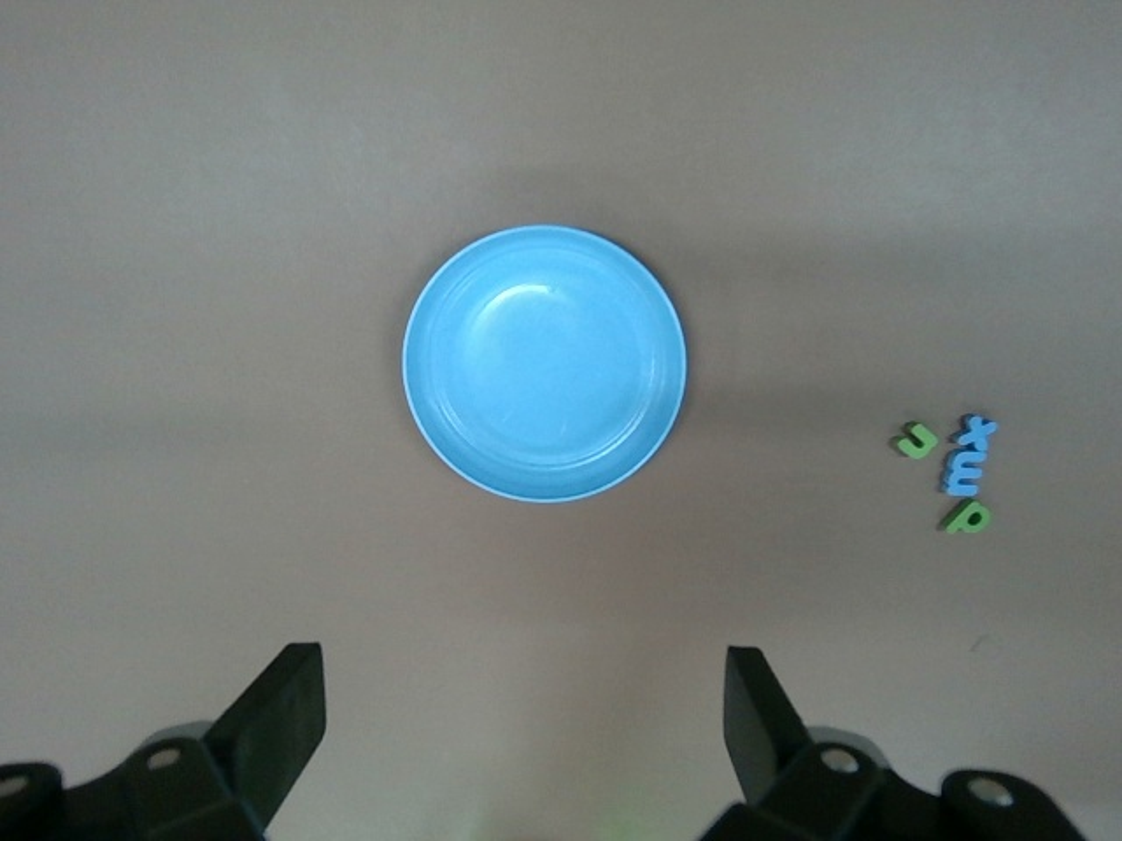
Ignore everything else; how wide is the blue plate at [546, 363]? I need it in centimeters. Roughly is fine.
20
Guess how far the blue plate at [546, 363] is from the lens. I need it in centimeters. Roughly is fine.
50
